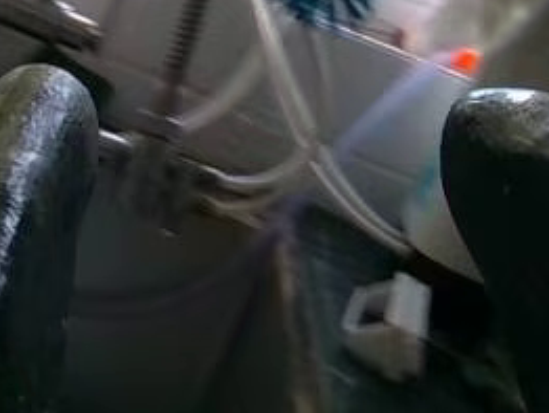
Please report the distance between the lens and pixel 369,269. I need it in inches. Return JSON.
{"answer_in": 20.2}
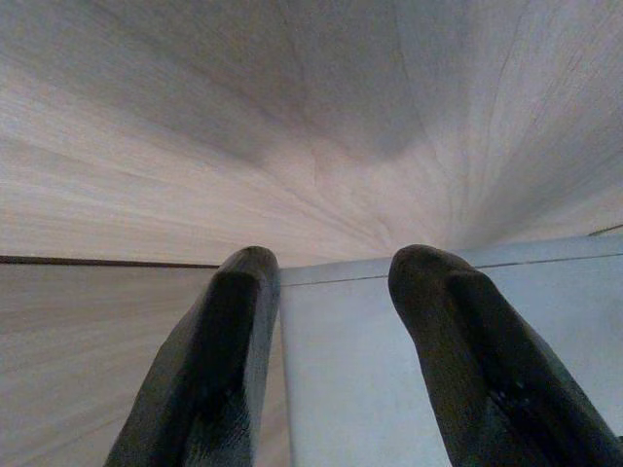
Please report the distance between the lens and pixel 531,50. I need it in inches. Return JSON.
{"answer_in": 3.0}
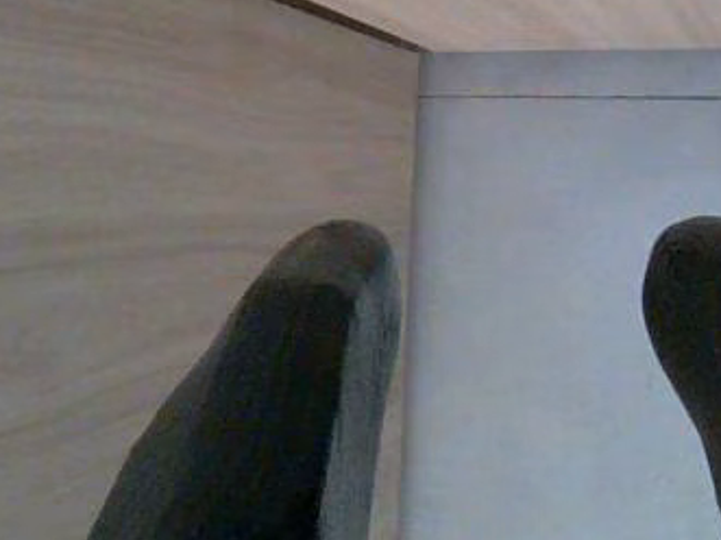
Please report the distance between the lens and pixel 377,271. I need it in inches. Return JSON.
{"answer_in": 3.5}
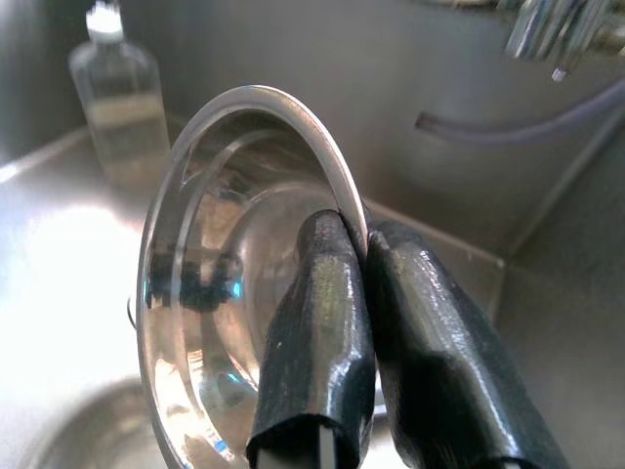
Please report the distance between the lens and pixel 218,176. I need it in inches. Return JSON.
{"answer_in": 6.4}
